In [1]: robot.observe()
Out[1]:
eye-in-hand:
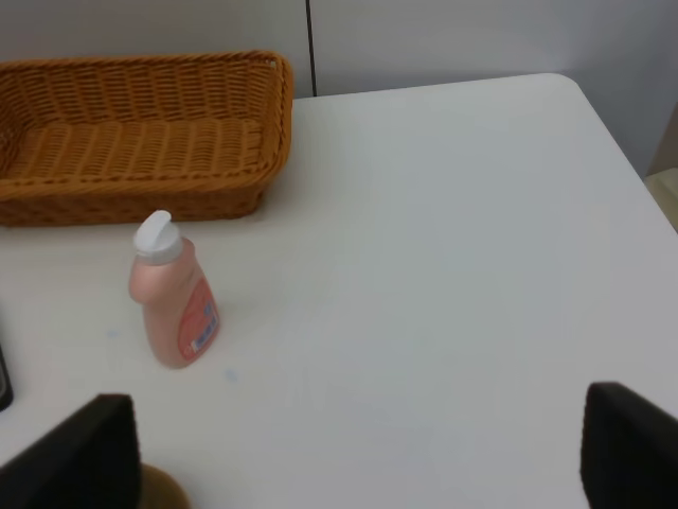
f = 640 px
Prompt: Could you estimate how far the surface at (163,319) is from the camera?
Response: around 16.5 in

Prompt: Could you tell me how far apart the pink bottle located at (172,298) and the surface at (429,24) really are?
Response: around 16.1 in

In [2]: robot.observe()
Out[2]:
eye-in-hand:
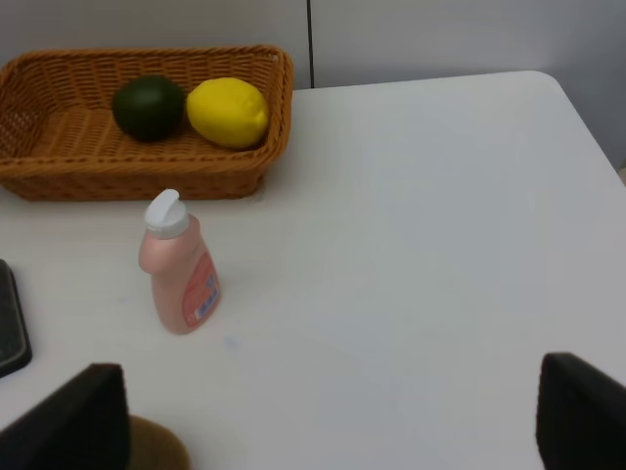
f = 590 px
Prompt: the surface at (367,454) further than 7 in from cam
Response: yes

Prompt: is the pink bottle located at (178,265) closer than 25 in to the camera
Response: yes

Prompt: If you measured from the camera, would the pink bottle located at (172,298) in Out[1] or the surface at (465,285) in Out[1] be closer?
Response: the pink bottle located at (172,298) in Out[1]

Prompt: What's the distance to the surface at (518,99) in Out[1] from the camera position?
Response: around 26.1 in

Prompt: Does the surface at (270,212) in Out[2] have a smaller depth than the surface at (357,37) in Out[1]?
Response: yes

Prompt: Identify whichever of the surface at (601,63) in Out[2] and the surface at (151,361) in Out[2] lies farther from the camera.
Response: the surface at (601,63) in Out[2]

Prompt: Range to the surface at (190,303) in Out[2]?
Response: around 17.3 in

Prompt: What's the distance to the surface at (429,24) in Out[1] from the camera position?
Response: around 25.7 in

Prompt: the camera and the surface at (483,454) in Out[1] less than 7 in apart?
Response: no

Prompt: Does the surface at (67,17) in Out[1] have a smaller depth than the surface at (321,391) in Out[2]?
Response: no

